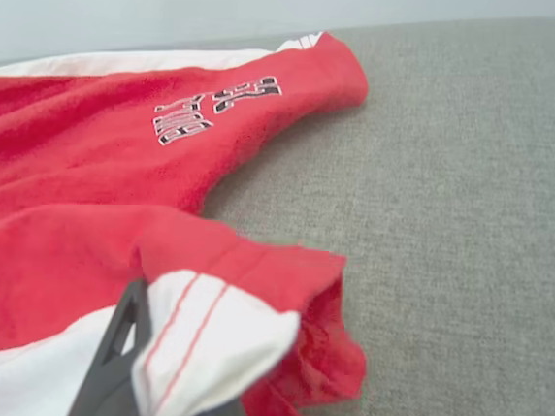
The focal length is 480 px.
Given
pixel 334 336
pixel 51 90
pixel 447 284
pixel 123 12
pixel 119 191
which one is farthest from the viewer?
pixel 123 12

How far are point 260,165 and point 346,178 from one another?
0.04 m

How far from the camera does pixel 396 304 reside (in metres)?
0.16

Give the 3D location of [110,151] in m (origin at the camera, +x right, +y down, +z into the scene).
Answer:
(-0.080, -0.028, 0.224)

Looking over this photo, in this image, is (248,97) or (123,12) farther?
(123,12)

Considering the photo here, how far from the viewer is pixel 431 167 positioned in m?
0.21

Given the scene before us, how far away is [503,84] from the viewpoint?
26.0cm

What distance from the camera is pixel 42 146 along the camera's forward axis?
24.0 cm

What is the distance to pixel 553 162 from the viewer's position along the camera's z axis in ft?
0.68

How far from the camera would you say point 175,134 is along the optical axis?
0.22m

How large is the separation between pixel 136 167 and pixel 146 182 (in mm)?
11

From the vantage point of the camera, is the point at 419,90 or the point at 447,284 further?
the point at 419,90

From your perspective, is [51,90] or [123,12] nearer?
[51,90]

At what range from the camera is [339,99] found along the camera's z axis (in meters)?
0.24

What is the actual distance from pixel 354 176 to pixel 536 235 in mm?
67

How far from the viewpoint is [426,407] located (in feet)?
0.45

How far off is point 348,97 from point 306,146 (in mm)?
34

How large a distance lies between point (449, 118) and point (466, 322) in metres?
0.11

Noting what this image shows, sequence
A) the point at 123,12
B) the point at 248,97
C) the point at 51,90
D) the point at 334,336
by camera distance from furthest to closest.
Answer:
the point at 123,12, the point at 51,90, the point at 248,97, the point at 334,336

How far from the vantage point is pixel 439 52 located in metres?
0.30

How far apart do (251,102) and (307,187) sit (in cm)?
4.8

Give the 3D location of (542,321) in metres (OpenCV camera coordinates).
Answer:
(0.077, 0.034, 0.155)

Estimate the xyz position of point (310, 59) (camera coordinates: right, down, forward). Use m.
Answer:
(0.016, -0.078, 0.276)
